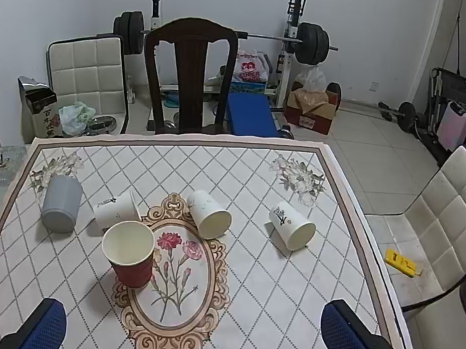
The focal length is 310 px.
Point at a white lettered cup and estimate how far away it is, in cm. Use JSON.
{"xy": [116, 210], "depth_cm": 60.5}
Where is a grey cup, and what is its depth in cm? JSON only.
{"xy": [62, 204], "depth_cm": 59.0}
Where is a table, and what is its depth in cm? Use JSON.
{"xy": [245, 324], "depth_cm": 51.1}
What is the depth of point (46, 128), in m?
1.21
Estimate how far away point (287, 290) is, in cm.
55.5
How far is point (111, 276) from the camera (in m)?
0.57
